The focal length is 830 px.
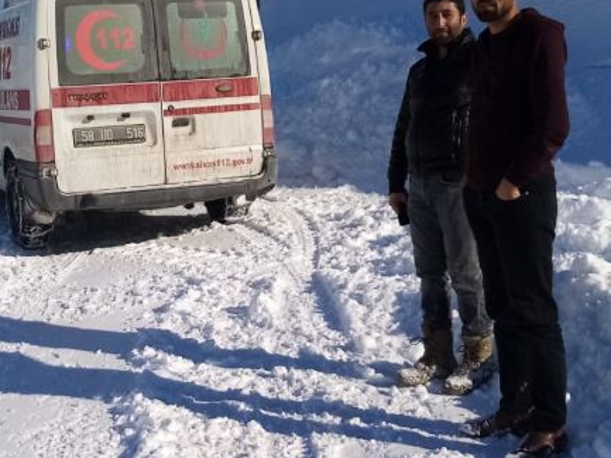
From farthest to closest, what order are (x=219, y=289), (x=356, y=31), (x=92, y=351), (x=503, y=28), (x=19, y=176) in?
(x=356, y=31) → (x=19, y=176) → (x=219, y=289) → (x=92, y=351) → (x=503, y=28)

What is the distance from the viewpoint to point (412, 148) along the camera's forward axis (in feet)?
13.6

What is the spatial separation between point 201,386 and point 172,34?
3.61 m

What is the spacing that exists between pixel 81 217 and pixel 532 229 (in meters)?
6.24

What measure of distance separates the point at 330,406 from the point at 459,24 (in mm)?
1909

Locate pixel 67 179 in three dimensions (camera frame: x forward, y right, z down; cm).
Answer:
(659, -195, -40)

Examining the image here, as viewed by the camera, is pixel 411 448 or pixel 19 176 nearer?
pixel 411 448

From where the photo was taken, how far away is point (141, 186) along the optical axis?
684cm

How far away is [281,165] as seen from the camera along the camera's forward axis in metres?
10.1

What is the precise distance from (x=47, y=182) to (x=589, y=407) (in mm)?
4420

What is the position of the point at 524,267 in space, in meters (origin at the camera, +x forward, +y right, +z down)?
(3.35, 0.84, 0.14)

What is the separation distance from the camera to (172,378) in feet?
14.2

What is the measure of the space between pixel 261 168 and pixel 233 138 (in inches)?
14.7

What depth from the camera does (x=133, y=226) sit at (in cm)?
805

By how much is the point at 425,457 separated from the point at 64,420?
1.68 m

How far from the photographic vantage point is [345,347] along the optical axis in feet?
15.6

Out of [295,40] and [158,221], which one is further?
[295,40]

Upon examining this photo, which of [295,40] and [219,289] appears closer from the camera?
[219,289]

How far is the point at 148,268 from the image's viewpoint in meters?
6.48

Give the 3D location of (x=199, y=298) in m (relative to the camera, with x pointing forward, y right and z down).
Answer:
(5.62, -0.72, 0.47)

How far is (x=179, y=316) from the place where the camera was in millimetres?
5272

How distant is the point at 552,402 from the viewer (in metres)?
3.42

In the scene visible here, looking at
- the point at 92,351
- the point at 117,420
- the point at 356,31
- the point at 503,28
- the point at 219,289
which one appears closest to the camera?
the point at 503,28
